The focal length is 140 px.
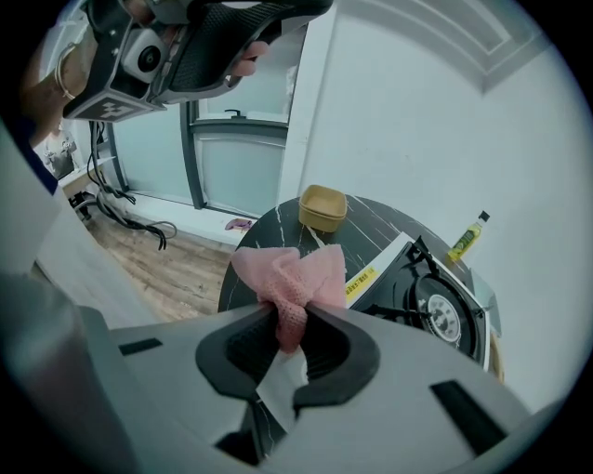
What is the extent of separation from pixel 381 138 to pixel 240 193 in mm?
1166

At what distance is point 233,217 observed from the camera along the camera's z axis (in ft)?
4.206

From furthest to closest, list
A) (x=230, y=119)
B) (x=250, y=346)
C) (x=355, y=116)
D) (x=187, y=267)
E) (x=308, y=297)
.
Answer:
1. (x=187, y=267)
2. (x=230, y=119)
3. (x=355, y=116)
4. (x=308, y=297)
5. (x=250, y=346)

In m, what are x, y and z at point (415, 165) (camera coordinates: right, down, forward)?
(0.681, -0.399, 0.602)

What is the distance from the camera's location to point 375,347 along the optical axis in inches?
1.84

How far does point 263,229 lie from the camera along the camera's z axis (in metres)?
0.310

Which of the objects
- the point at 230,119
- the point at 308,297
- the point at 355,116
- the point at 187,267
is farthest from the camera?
the point at 187,267

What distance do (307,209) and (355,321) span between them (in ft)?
0.880

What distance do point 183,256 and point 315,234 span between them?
1.172 metres

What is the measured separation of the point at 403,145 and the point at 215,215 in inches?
62.00

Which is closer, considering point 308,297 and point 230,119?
point 308,297

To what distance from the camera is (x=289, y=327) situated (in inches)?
3.42

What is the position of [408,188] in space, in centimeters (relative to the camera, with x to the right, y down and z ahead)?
(67.7, -29.0, 69.0)

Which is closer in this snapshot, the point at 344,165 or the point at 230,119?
the point at 344,165

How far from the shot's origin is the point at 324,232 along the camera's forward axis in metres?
0.339

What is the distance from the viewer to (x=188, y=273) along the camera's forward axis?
0.877m

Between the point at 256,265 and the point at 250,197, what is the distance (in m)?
1.243

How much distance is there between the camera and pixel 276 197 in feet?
3.869

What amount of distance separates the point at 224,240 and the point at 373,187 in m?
1.190

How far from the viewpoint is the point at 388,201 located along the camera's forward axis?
30.26 inches

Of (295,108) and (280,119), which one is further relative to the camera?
(280,119)

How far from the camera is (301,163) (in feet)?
2.240

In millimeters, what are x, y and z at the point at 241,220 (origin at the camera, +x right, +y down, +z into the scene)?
(-527, -154, 1274)
